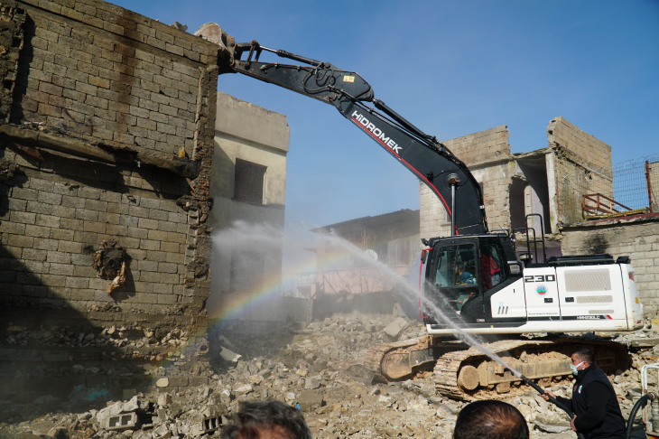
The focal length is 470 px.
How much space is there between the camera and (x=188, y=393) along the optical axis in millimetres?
9656

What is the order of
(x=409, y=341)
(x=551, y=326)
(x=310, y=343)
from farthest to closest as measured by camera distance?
(x=310, y=343) → (x=409, y=341) → (x=551, y=326)

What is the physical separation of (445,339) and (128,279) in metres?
7.01

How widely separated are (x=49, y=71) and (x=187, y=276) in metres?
5.27

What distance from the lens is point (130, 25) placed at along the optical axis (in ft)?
36.4

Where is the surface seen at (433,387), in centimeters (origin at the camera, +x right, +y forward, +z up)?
(205, 925, -330)

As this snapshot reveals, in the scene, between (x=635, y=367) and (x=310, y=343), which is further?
(x=310, y=343)

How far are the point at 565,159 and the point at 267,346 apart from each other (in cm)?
1323

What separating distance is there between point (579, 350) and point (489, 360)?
429cm

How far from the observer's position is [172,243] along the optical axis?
11.1m

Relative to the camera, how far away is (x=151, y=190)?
10.9 metres

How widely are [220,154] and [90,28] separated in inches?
342

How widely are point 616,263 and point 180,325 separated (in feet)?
29.7

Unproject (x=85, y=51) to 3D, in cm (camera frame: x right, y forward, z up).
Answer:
(-539, 1041, 370)

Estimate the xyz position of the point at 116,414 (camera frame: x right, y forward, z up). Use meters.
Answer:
(-3.41, 7.53, -3.11)

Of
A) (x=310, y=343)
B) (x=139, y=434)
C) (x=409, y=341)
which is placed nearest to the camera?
(x=139, y=434)

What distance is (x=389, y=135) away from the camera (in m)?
10.9

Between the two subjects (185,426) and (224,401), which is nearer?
(185,426)

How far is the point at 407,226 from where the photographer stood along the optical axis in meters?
26.4

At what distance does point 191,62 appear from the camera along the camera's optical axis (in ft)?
39.6

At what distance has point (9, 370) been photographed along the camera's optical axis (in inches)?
341

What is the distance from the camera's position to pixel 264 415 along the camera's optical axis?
1510 mm
